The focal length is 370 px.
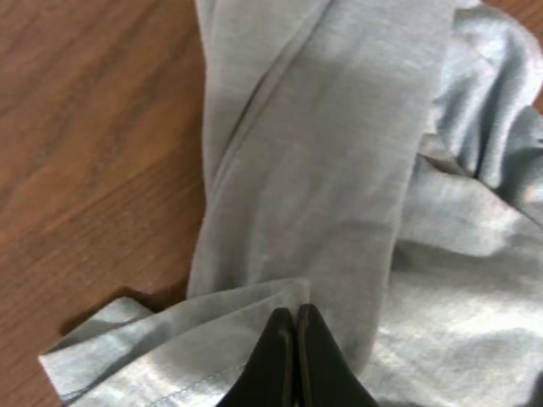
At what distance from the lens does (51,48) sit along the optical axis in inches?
5.85

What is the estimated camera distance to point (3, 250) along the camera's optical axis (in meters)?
0.146

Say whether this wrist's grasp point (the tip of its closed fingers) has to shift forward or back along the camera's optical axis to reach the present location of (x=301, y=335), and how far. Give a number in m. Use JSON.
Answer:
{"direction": "back", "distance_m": 0.019}

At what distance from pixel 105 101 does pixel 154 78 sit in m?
0.021

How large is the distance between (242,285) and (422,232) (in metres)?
0.067

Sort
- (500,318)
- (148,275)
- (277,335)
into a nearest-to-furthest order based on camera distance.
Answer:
(277,335), (500,318), (148,275)

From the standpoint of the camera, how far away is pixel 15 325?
0.145 m

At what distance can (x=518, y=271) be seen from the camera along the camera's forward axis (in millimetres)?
120

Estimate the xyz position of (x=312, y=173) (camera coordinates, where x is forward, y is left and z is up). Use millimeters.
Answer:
(128, -15, 11)

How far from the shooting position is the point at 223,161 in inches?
5.23

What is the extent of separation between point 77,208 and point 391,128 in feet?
0.399

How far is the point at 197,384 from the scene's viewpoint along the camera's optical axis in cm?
13.0

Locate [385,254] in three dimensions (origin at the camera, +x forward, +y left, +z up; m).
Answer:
(0.122, -0.038, -0.017)

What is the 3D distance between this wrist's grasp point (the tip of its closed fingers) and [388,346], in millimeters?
46

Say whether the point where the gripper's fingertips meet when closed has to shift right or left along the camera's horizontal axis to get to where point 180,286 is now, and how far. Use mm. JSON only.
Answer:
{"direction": "left", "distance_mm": 40}

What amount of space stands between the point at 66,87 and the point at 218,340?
0.372ft

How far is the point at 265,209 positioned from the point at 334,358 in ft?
0.230

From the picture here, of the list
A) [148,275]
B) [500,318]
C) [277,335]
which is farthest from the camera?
[148,275]

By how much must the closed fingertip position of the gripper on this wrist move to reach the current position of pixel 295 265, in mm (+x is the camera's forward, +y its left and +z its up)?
(31, -3, 13)

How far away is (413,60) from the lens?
0.129 m

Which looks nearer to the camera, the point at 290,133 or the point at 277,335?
the point at 277,335

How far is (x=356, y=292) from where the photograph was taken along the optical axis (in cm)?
12.1

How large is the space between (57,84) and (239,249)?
98 millimetres

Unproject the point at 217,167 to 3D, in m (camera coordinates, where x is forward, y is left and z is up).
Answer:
(0.135, 0.019, 0.013)

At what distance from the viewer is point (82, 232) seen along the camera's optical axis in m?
0.144
